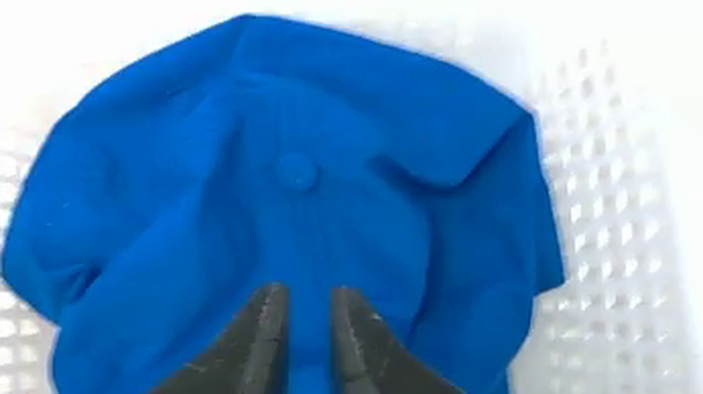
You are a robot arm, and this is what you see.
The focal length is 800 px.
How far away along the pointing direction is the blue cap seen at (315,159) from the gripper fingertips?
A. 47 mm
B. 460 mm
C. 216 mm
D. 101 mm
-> D. 101 mm
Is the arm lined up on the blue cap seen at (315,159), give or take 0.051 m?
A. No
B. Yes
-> A. No
